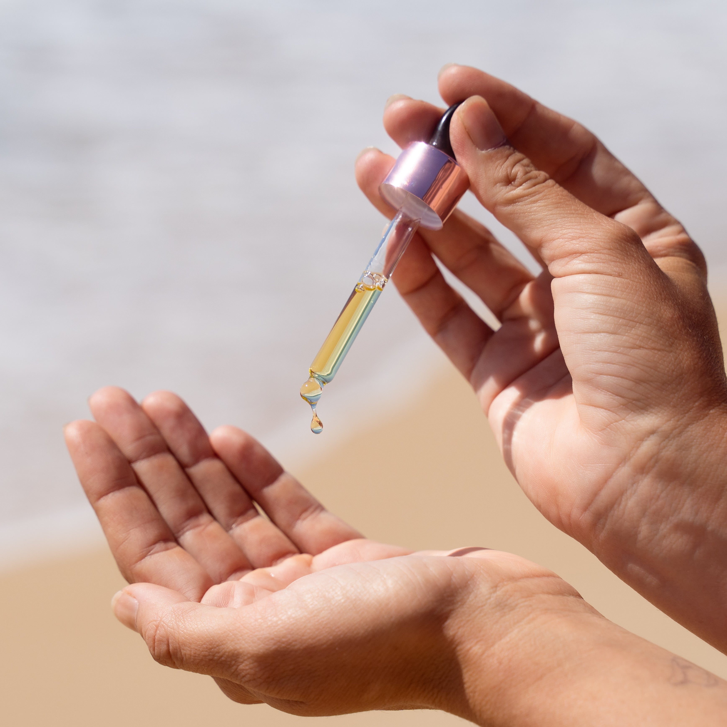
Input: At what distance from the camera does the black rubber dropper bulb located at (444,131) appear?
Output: Around 304 millimetres.
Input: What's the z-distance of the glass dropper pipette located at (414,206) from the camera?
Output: Around 311 millimetres.
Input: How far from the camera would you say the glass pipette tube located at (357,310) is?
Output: Around 304 millimetres.
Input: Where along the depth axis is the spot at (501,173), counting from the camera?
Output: Around 296 millimetres.
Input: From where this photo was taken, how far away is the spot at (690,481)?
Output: Around 286 millimetres.
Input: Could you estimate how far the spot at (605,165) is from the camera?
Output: Around 343 millimetres.
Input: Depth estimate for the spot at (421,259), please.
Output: Around 352 millimetres.
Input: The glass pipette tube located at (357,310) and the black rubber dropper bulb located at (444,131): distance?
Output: Around 58 millimetres.
